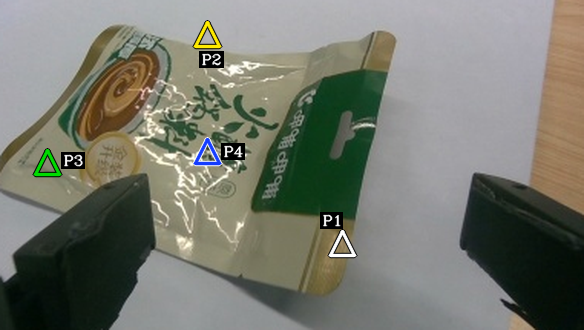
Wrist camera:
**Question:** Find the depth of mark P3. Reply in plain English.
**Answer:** Close to 15.8cm.

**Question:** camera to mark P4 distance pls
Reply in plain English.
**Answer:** Close to 16.1cm.

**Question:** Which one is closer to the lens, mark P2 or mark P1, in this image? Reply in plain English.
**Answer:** mark P1

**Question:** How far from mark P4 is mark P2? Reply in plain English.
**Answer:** Somewhere around 10.1cm.

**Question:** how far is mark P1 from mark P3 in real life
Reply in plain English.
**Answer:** Straight line: 14.7cm.

